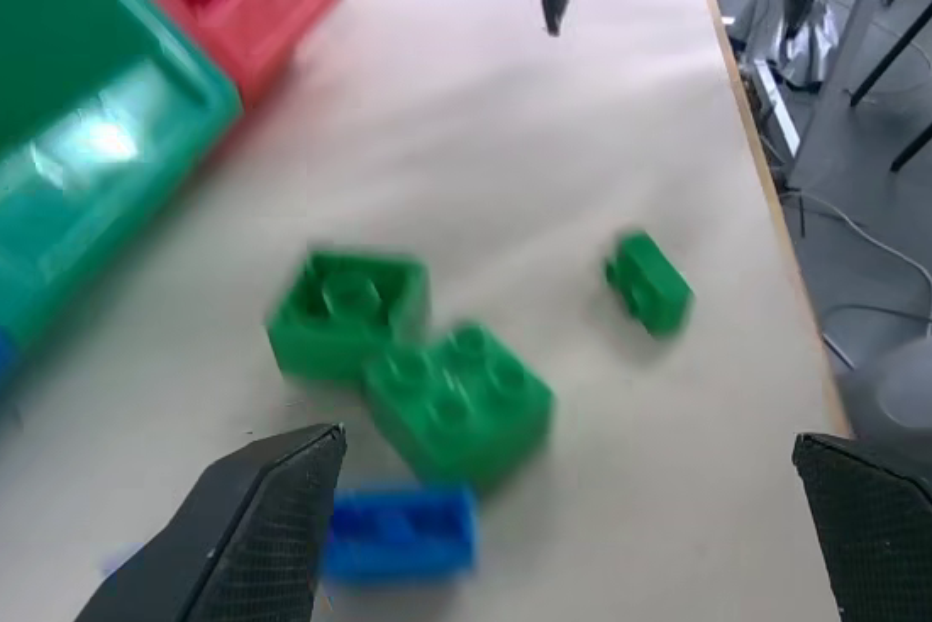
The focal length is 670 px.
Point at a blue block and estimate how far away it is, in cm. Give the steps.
Position in the image: (400, 533)
Edge pixels: (396, 488), (401, 581)
Size in the image = √((401 − 396)² + (581 − 488)²) = 93 px
Actual size ≈ 1.9 cm
Depth = focal length × actual size ÷ size in the image = 670 × 1.9 ÷ 93 = 13.7 cm
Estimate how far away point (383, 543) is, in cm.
13.5
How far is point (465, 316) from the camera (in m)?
0.19
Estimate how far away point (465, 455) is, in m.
0.14
